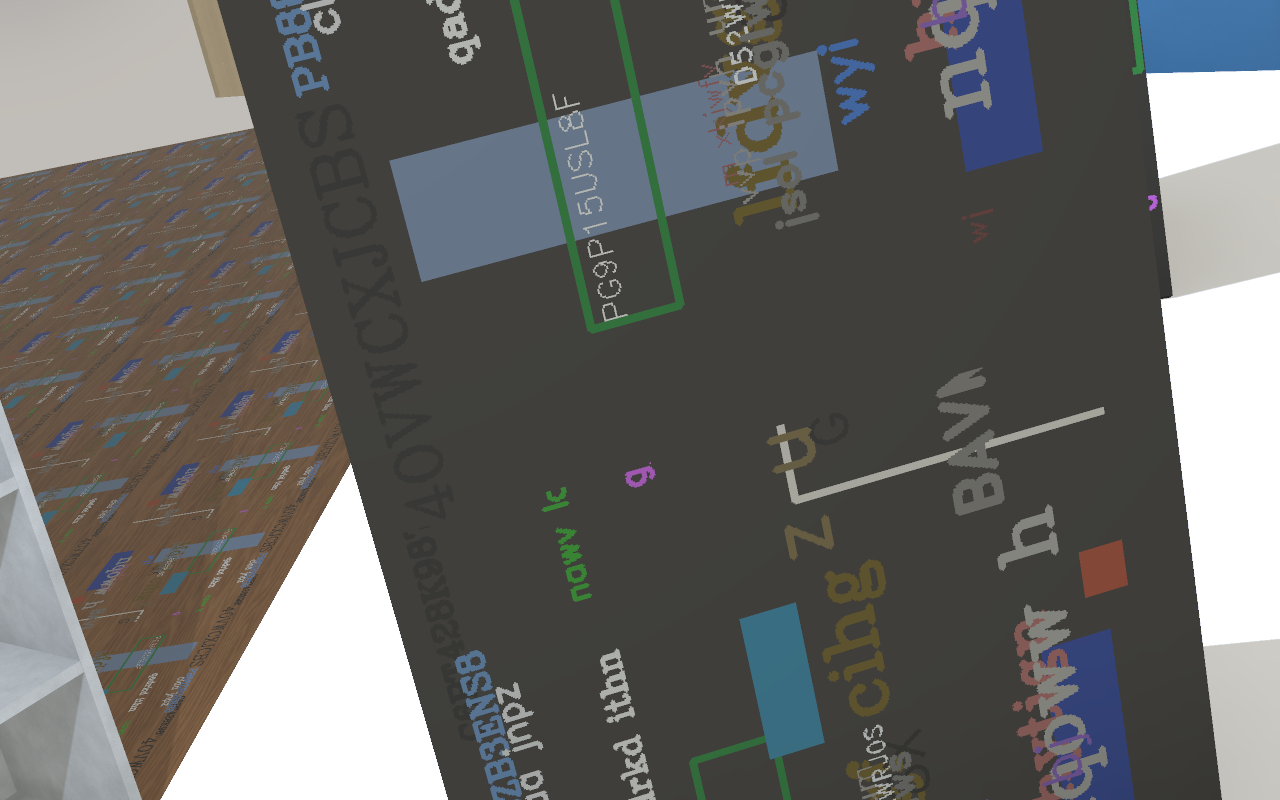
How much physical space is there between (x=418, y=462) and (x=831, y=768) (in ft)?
0.218

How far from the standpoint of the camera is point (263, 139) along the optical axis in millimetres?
197

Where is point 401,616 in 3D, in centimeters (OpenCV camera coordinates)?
(-2.7, 2.5, 21.6)

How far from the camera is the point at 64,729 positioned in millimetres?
1729

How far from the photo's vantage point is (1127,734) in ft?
0.797

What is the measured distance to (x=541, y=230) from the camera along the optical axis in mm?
206

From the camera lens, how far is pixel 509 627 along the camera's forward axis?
0.219m

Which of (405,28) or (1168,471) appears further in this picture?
(1168,471)

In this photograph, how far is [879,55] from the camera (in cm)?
20.8

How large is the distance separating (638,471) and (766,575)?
2.1cm

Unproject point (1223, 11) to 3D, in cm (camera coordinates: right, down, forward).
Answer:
(19.7, -13.1, 63.9)

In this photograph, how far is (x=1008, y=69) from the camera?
0.696ft

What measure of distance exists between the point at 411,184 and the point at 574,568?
0.161 feet

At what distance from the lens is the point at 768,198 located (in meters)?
0.211

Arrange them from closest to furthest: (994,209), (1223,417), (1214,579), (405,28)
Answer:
(405,28)
(994,209)
(1214,579)
(1223,417)

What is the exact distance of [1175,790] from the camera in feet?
0.811

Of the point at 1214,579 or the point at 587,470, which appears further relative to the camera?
the point at 1214,579

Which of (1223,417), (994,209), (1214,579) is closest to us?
(994,209)

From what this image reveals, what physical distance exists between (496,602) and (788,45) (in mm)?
71

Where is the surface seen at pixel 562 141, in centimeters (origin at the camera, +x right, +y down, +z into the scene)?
(-0.8, -2.8, 20.4)

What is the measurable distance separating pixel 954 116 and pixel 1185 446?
185 mm

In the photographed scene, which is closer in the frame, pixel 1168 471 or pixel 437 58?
pixel 437 58

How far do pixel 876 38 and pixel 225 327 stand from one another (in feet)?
10.484
